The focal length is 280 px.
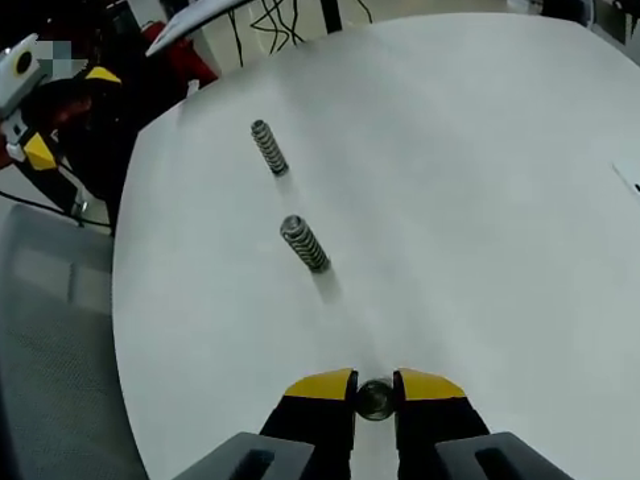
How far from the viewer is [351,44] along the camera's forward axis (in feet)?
1.200

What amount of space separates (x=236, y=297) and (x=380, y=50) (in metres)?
0.376

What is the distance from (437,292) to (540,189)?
0.136 meters

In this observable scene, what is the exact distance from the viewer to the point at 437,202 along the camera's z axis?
7.90 inches

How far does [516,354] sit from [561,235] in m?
0.105

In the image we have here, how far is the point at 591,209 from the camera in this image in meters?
0.158

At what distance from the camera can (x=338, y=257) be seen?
201mm

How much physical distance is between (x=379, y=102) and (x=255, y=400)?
0.988 feet

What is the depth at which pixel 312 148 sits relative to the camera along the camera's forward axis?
261 millimetres

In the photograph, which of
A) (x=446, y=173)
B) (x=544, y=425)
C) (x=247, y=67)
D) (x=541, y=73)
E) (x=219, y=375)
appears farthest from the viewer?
(x=247, y=67)

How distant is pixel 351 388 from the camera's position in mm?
92

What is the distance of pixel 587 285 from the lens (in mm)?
135

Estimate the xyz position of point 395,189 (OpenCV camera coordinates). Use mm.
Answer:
(59, -41, 216)

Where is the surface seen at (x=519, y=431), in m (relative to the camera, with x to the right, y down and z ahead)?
(0.120, 0.123, 0.111)

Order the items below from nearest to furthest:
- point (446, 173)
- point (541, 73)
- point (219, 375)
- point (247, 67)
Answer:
1. point (219, 375)
2. point (446, 173)
3. point (541, 73)
4. point (247, 67)

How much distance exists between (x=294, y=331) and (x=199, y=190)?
0.186m

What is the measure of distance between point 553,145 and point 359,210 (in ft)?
0.704

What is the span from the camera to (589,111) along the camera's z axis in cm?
20.7

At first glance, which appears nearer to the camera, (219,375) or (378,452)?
(378,452)

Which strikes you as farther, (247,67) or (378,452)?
(247,67)

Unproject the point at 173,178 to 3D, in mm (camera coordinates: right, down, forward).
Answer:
(-182, -75, 304)

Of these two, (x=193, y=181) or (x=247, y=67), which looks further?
(x=247, y=67)

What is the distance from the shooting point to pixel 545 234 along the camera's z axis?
0.538 feet
